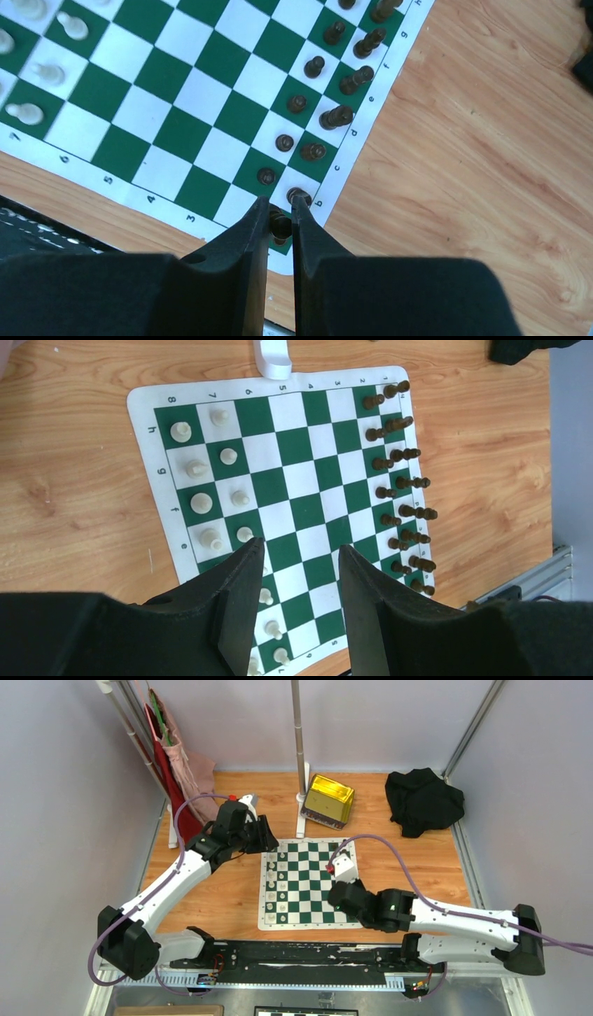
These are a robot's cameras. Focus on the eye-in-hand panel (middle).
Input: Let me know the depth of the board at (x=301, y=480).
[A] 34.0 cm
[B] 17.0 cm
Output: A
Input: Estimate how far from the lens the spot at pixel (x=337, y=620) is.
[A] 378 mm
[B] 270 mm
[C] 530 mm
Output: A
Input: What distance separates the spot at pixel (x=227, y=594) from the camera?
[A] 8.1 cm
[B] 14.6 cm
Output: A
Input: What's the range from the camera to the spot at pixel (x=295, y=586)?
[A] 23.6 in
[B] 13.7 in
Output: B
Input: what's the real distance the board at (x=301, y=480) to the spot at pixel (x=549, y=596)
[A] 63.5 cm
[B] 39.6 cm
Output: A
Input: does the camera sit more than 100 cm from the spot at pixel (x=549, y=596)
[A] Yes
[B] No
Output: B
